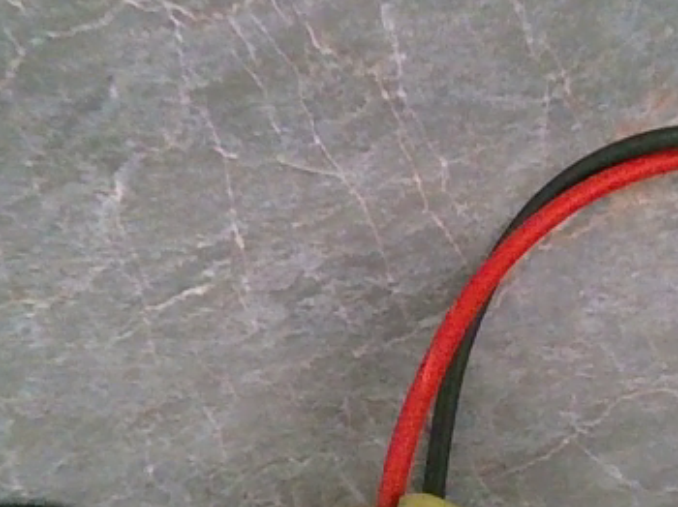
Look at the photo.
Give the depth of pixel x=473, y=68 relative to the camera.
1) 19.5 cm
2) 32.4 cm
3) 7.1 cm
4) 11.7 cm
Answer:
4
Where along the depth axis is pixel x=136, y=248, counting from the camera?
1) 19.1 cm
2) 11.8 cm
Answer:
2
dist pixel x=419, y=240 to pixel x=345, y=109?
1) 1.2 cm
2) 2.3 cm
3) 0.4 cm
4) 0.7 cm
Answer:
2
